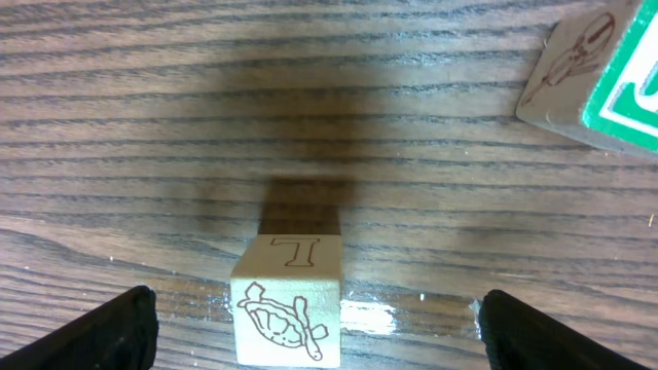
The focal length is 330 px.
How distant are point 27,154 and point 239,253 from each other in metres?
0.08

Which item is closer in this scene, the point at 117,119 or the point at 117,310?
the point at 117,310

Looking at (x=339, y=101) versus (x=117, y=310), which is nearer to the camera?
(x=117, y=310)

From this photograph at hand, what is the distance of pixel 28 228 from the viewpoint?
12.2 cm

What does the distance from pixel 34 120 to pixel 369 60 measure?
4.47 inches

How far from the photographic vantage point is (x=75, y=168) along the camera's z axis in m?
0.12

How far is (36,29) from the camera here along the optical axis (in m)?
0.10

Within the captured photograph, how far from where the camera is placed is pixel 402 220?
113 millimetres

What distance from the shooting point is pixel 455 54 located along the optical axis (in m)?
0.10

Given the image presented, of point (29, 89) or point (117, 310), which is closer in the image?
point (117, 310)

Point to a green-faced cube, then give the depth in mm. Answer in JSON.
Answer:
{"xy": [622, 87], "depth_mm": 72}

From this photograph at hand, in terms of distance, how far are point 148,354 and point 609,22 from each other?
0.14m

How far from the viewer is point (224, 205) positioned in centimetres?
11.5

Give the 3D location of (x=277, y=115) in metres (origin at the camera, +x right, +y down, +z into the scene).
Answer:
(-0.016, -0.022, 0.107)

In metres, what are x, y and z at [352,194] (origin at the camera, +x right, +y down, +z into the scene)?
(0.009, 0.004, 0.112)

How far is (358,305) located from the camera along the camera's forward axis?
0.401ft

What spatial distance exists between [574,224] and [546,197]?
0.046 feet

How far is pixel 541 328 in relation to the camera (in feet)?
0.23
